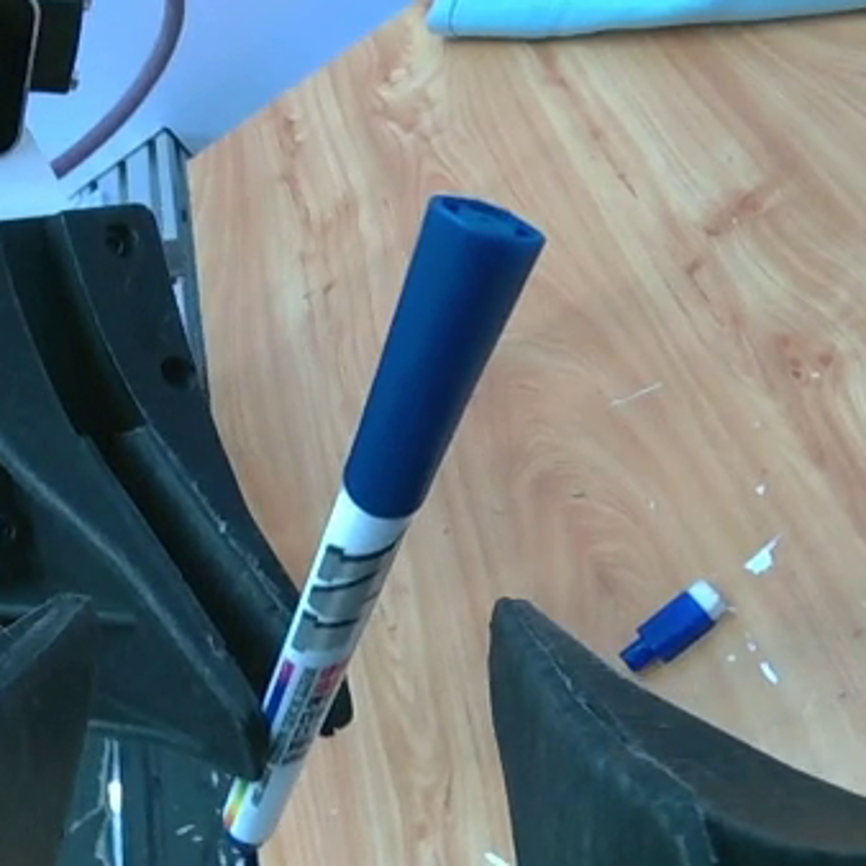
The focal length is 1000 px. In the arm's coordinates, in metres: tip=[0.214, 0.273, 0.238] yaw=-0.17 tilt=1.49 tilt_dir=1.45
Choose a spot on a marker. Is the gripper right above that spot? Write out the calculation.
Marker: pixel (475, 252)
Going straight down, the gripper lands at: (290, 621)
Offset right in the picture ≈ 0.050 m
Offset up in the picture ≈ 0.009 m
Picture right, in the arm's axes = (cos(yaw), sin(yaw)) = (cos(-0.17), sin(-0.17)) = (0.986, -0.169)
Picture up, in the arm's axes = (-sin(yaw), cos(yaw)) = (0.169, 0.986)
Move = offset right × picture right + offset up × picture up = 0.050 × (0.986, -0.169) + 0.009 × (0.169, 0.986) = (0.051, 0.000) m
Goal = tip + move = (0.214, 0.273) + (0.051, 0.000) = (0.265, 0.273) m
Distance to move = √(0.051² + 0.000²) = 0.051 m
Lined up (within 0.02 m)? 0.051 ≥ 0.02, so no
